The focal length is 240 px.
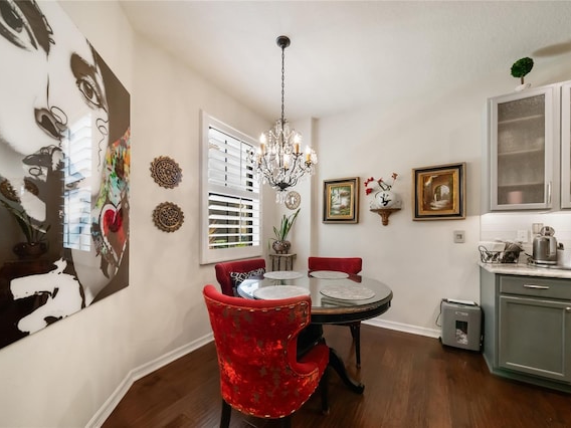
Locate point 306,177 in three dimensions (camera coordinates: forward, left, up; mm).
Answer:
(3233, -298, 507)

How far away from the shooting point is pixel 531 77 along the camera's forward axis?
7.14ft

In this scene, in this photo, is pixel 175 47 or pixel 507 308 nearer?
pixel 507 308

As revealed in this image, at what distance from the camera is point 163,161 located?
214 cm

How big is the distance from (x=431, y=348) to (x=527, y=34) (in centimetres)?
292

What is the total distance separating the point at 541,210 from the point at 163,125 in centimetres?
341

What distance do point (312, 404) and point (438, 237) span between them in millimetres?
2113

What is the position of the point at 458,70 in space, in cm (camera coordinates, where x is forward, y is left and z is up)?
(229, -176, 145)

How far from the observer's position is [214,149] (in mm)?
2649

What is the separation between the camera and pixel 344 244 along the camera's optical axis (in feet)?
10.4

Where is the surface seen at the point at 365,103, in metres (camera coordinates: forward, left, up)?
(3.02, -1.05, 1.44)

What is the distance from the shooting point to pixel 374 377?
6.22 feet

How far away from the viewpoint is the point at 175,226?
87.7 inches

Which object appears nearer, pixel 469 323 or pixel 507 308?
pixel 507 308

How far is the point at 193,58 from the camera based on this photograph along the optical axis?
2.28 meters

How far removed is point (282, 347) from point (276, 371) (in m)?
0.14

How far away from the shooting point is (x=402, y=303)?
2.77 metres

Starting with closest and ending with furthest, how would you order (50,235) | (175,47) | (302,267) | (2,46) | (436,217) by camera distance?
(2,46) → (50,235) → (175,47) → (436,217) → (302,267)

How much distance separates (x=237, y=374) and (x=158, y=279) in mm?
1327

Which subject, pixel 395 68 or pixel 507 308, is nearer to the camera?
pixel 507 308

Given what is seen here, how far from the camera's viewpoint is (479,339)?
2.17m

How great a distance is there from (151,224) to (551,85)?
3589 millimetres

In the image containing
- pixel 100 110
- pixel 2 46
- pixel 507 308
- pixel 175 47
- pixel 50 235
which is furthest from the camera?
pixel 175 47
